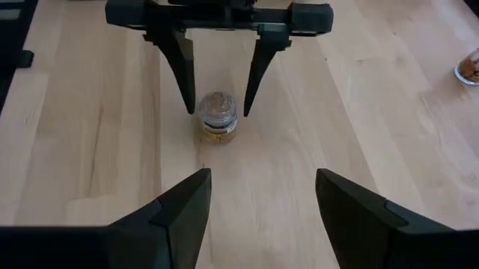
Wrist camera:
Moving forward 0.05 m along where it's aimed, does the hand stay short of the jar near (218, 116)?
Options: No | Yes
Yes
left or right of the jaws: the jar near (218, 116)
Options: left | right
left
